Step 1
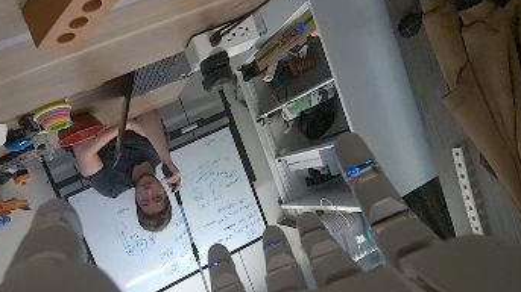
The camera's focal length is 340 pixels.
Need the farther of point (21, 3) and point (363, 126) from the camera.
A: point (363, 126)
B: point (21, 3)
A

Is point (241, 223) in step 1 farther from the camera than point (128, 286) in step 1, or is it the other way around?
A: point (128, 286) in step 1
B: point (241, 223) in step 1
B

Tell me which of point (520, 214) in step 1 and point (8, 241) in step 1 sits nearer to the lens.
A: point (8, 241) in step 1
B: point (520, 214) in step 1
B

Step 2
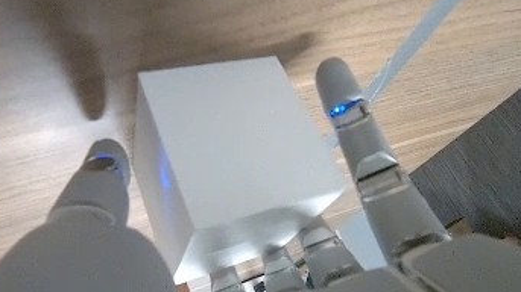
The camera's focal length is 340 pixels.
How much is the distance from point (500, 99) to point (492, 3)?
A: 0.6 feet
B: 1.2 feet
A

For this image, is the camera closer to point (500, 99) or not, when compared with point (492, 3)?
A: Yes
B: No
B

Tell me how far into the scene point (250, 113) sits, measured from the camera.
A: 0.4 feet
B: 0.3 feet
A

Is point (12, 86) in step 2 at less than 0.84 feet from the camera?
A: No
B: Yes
B

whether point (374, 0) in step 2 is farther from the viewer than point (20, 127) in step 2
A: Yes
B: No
A

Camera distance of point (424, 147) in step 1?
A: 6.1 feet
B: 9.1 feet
A

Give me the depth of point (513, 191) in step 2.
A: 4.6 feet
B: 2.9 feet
A

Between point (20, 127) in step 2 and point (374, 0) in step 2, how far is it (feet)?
0.5 feet.

